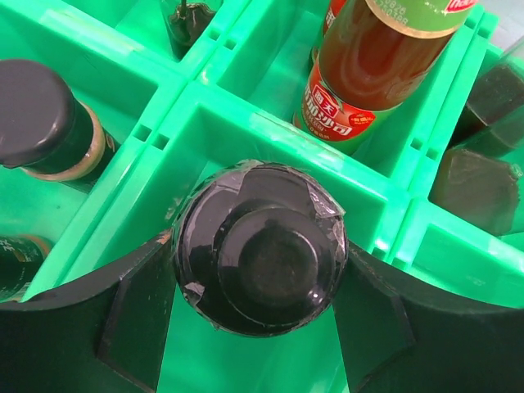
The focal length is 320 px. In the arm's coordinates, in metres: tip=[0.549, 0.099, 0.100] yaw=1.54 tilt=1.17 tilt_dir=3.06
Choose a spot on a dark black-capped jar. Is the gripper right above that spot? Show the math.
Dark black-capped jar: pixel (260, 271)
Spot straight below the gripper: (252, 238)
Gap right in the image ≈ -0.003 m
Gap up in the image ≈ -0.019 m
Image right, in the arm's axes = (cos(yaw), sin(yaw)) = (cos(1.54), sin(1.54)) = (0.031, 1.000)
Image up, in the arm's axes = (-sin(yaw), cos(yaw)) = (-1.000, 0.031)
Move = gap right × image right + gap up × image up = -0.003 × (0.031, 1.000) + (-0.019) × (-1.000, 0.031) = (0.019, -0.004) m
Target = tip + move = (0.549, 0.099) + (0.019, -0.004) = (0.568, 0.095) m
Distance to move = √(0.019² + (-0.004)²) = 0.019 m
Lined up (within 0.02 m)? 0.019 < 0.02, so yes
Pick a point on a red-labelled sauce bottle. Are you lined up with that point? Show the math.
Red-labelled sauce bottle: pixel (368, 74)
Spot straight below the gripper: (252, 238)
Gap right in the image ≈ 0.046 m
Gap up in the image ≈ 0.068 m
Image right, in the arm's axes = (cos(yaw), sin(yaw)) = (cos(1.54), sin(1.54)) = (0.031, 1.000)
Image up, in the arm's axes = (-sin(yaw), cos(yaw)) = (-1.000, 0.031)
Move = gap right × image right + gap up × image up = 0.046 × (0.031, 1.000) + 0.068 × (-1.000, 0.031) = (-0.067, 0.048) m
Target = tip + move = (0.549, 0.099) + (-0.067, 0.048) = (0.482, 0.147) m
Distance to move = √((-0.067)² + 0.048²) = 0.082 m
Lined up (within 0.02 m)? 0.082 ≥ 0.02, so no
